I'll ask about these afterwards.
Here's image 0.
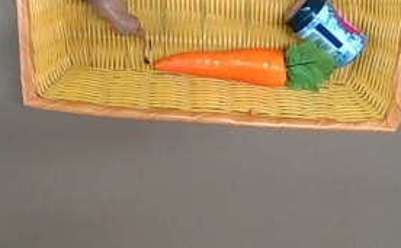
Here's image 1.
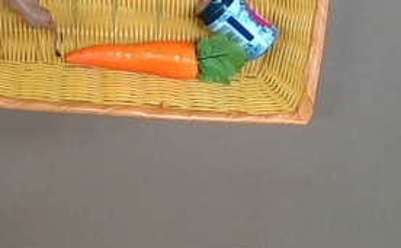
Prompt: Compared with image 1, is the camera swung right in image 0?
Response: no

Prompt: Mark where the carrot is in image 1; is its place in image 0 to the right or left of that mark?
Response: right

